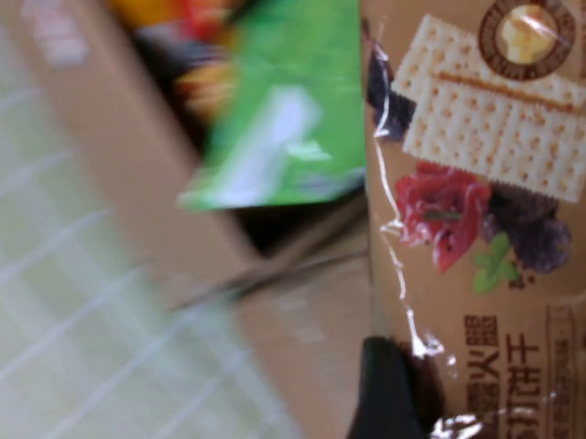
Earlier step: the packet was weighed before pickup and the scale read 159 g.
distance from camera to pixel x=27, y=179? -> 36.4 cm.
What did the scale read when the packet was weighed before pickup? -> The scale read 159 g.
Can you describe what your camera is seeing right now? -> A shiny brown food package with pictures of crackers and Chinese writing fills the right side of the view, close to the camera. Behind it, out of focus, is an open cardboard box holding a bright green packet and some red and yellow items. A pale green surface with light lines, like tiles, is on the left.
Need depth of the snack packet at x=476, y=184 from the camera. -> 9.4 cm.
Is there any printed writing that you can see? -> Yes, there is.
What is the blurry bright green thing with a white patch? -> It looks like a shiny plastic packet.
